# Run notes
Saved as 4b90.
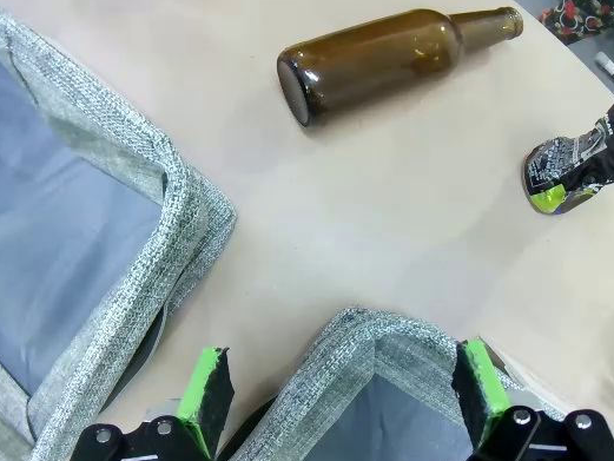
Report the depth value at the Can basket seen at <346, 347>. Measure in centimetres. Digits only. 17.6
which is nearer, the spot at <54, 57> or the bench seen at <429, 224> spot at <54, 57>
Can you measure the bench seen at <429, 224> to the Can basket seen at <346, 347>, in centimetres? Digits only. 13.2
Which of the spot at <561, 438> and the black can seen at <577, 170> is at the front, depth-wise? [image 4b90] spot at <561, 438>
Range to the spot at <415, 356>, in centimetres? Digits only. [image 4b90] 24.9
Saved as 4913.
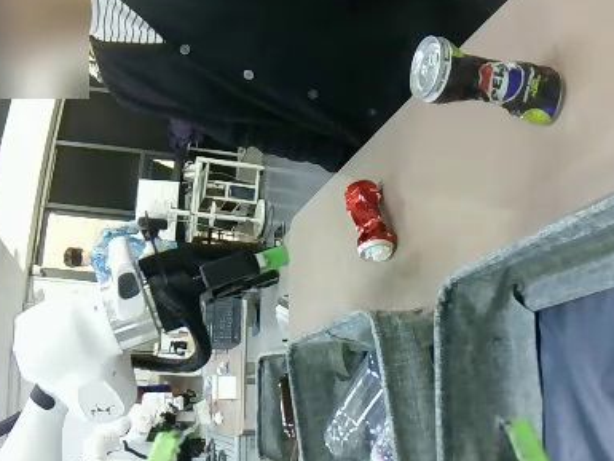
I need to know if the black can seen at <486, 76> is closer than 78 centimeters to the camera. yes
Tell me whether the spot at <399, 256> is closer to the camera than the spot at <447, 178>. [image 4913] no
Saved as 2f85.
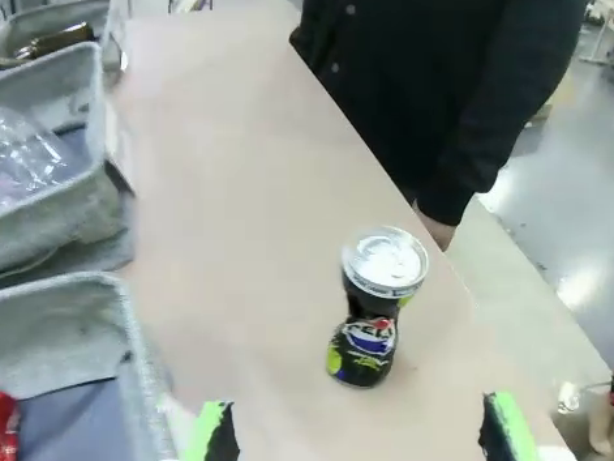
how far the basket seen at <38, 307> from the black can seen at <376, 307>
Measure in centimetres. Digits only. 24.7
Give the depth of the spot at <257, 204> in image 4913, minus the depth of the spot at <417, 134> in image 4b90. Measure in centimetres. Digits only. 534.0
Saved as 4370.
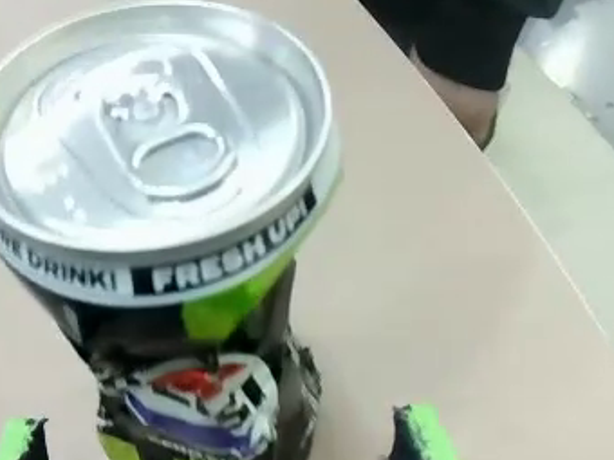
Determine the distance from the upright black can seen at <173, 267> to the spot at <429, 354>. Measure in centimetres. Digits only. 14.9
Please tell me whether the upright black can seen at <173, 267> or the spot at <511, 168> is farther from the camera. spot at <511, 168>
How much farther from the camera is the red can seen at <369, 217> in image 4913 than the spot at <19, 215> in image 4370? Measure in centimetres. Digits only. 71.8
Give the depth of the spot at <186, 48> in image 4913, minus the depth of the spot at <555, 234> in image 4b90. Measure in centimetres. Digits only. 49.9
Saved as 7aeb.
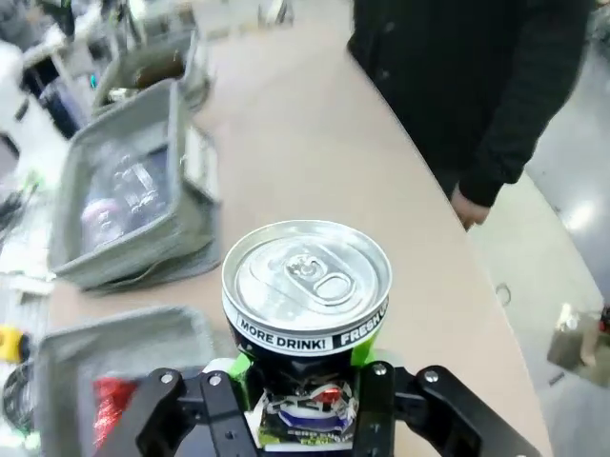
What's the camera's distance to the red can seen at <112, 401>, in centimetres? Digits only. 28.1
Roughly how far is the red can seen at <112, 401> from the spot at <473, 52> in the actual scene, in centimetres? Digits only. 62.9
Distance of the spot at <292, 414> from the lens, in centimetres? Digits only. 10.9
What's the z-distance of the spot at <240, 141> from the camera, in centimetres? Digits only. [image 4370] 8.6
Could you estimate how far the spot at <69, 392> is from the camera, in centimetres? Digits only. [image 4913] 62.4
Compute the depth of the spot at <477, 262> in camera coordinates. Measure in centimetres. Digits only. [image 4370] 23.5
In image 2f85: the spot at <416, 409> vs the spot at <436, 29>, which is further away spot at <436, 29>
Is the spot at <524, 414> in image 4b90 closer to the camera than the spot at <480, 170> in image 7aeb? yes
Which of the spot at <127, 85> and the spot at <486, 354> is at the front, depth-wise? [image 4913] spot at <486, 354>
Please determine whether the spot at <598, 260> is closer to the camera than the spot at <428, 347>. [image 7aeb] no
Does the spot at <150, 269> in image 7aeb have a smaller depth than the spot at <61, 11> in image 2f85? yes
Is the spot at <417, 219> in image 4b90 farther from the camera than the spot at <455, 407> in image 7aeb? yes
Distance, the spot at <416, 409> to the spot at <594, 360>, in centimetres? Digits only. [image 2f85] 133.4
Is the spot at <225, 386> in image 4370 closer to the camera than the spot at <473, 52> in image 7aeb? yes
